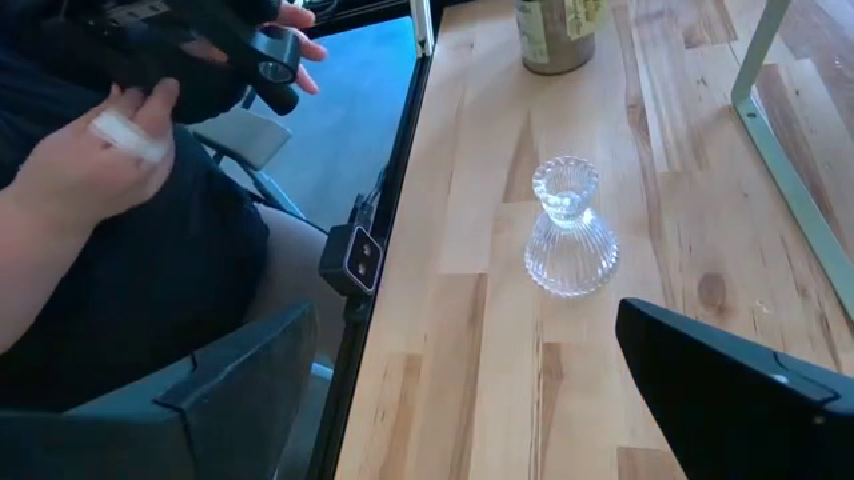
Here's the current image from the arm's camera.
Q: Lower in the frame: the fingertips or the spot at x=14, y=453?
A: the spot at x=14, y=453
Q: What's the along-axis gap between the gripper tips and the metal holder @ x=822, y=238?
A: ~6.7 in
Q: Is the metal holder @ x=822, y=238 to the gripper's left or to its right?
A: right
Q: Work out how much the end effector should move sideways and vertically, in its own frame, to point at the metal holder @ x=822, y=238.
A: right by 9.7 in / down by 1.7 in
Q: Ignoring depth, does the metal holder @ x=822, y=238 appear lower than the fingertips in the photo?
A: no
